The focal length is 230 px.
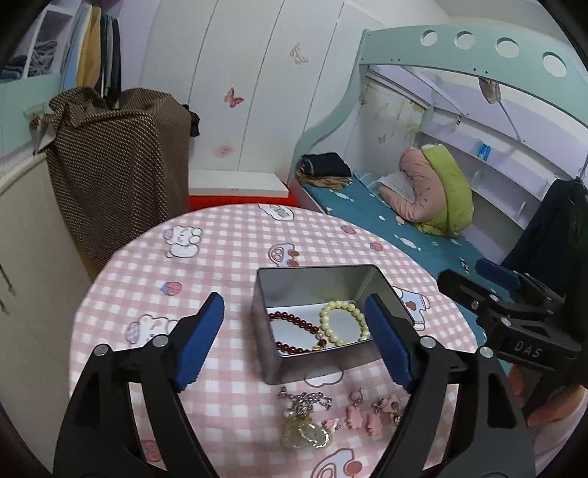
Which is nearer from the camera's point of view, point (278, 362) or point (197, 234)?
point (278, 362)

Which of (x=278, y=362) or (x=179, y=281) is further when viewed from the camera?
(x=179, y=281)

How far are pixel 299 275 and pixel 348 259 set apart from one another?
0.17 meters

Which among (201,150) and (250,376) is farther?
(201,150)

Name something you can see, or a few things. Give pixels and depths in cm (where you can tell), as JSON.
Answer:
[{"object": "red bead bracelet", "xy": [298, 323]}, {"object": "metal tin", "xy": [323, 364], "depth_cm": 17.0}, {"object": "pendant necklace", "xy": [305, 430]}, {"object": "cream pearl bracelet", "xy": [345, 322]}, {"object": "bench", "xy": [227, 257], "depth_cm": 30.8}]

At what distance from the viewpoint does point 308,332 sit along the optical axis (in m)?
0.23

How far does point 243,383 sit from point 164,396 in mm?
157

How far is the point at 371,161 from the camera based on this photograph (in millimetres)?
1768

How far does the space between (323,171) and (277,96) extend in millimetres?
577

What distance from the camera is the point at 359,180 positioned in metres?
1.75

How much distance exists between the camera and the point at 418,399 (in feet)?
0.15

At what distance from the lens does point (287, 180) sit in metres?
1.63

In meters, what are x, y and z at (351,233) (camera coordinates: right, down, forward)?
(0.117, -0.005, 0.447)

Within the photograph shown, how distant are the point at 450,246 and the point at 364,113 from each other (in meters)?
1.15

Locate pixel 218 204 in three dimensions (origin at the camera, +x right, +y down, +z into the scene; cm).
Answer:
(-42.6, -18.0, 121.5)

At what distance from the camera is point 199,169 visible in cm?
135.9

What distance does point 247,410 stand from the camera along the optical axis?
0.15 meters

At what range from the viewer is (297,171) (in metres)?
1.50
